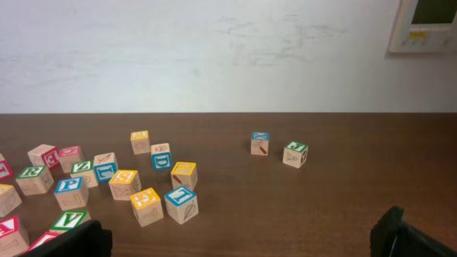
Wiping the photo from its left edge toward its right edge, which gets reached sooner, the yellow-faced cube near 146,201 or the wooden cube near 5,234?
Answer:
the wooden cube
If the yellow-faced cube near 146,201 is handed over to where the wooden cube near 5,234 sits, which way does it travel in the image, left or right?
Answer:
left
